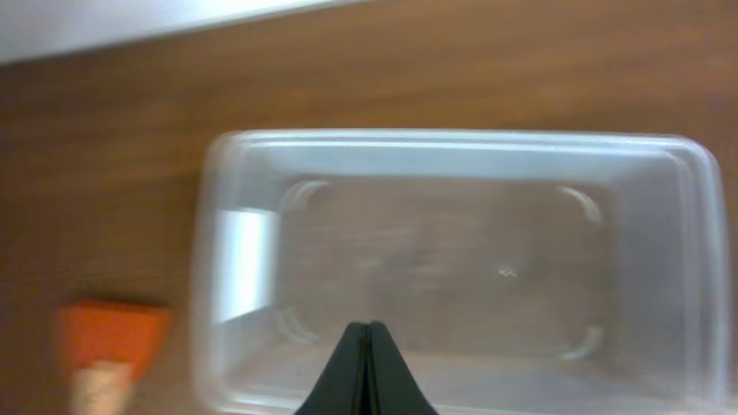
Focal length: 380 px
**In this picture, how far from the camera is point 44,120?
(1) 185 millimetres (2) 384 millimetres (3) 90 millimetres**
2

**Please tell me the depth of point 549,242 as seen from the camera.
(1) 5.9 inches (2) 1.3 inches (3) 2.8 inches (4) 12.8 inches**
4

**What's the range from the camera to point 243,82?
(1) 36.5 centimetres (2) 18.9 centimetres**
1

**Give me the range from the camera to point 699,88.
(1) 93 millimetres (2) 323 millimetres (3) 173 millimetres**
2

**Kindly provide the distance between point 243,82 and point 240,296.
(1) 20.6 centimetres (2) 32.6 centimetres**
1

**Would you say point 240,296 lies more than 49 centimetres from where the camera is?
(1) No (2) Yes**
1

